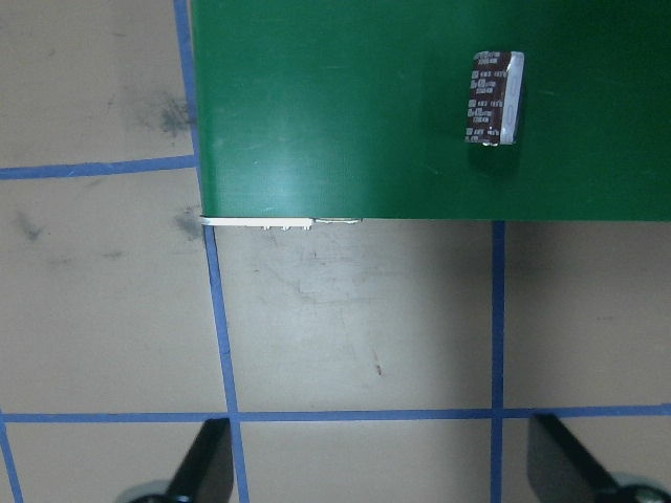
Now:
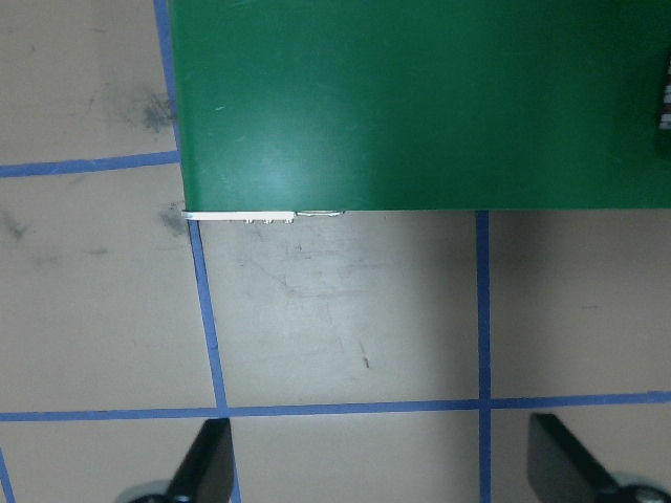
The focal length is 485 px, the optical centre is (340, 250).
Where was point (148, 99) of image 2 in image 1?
[166, 103]
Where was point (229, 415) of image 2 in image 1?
[239, 419]
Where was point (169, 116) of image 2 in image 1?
[187, 121]
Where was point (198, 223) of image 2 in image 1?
[214, 228]
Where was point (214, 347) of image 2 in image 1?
[226, 351]
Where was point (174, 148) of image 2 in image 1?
[191, 152]
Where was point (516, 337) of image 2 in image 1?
[530, 347]
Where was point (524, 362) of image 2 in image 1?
[538, 372]
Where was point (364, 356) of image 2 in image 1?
[376, 364]
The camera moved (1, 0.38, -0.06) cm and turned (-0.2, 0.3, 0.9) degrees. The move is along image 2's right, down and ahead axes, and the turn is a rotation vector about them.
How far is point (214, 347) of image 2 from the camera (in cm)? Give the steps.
Same point in image 1: (226, 351)
Lens distortion: small
Without the rotation = (226, 351) rotated by (0.2, -0.3, -0.9) degrees = (225, 351)
Disparity in x = 225 - 214 = 11 px
Pixels from centre = 225 - 340 = -115 px
Depth = (focal length * move right - pixels from centre * move ahead) / disparity = (485 * 1 - (-115) * (-0.06)) / 11 = (485 - 6.9) / 11 = 478.1 / 11 = 43.5 cm
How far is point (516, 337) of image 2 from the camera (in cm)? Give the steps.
Same point in image 1: (530, 347)
Lens distortion: small
Without the rotation = (530, 347) rotated by (0.2, -0.3, -0.9) degrees = (528, 342)
Disparity in x = 528 - 516 = 12 px
Pixels from centre = 528 - 340 = 188 px
Depth = (focal length * move right - pixels from centre * move ahead) / disparity = (485 * 1 - 188 * (-0.06)) / 12 = (485 - (-11.28)) / 12 = 496.28 / 12 = 41.4 cm
